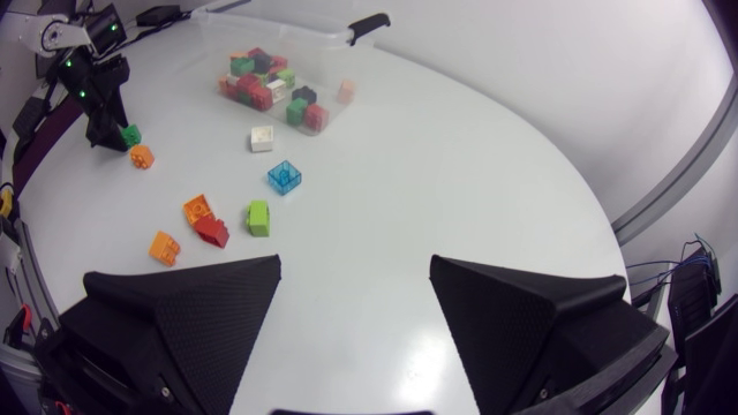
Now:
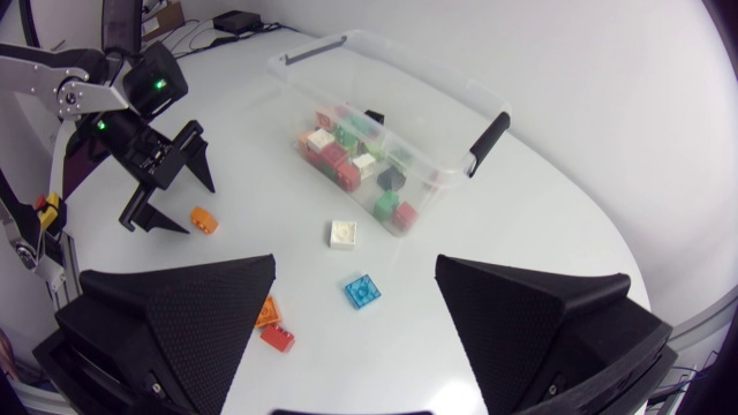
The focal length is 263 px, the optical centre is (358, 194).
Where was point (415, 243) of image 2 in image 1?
[331, 140]
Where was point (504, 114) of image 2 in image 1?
[382, 14]
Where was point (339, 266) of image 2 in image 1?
[262, 164]
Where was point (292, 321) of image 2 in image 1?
[224, 217]
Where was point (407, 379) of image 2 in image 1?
[346, 254]
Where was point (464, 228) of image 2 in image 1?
[373, 125]
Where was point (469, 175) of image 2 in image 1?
[351, 44]
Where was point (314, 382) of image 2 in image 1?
hidden
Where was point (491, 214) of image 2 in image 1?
[398, 115]
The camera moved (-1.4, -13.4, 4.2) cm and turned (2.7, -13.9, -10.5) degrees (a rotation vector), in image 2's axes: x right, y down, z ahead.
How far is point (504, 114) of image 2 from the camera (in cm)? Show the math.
Match in image 1: (382, 14)
Lens distortion: too large to triangulate
Estimated depth ~ 25.5 cm
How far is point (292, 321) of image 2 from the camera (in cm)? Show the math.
Match in image 1: (224, 217)
Lens distortion: too large to triangulate
Estimated depth ~ 28.6 cm
